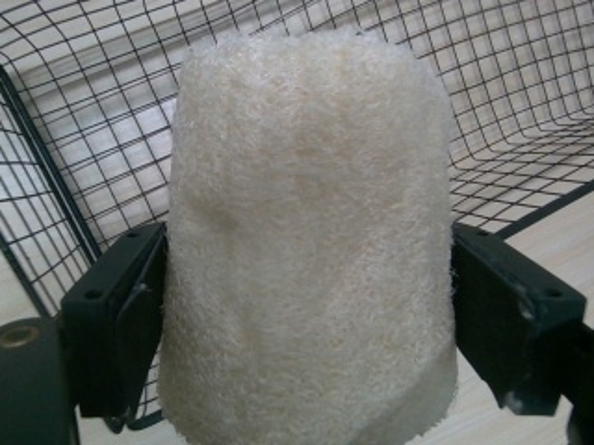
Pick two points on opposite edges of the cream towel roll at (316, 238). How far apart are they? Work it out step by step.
Actual size ≈ 5.7 cm
Edges: (169, 238), (450, 238)
Size in pixels = 450 − 169 = 281 px
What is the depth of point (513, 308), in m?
0.068
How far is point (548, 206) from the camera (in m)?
0.161
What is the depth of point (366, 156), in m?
0.072
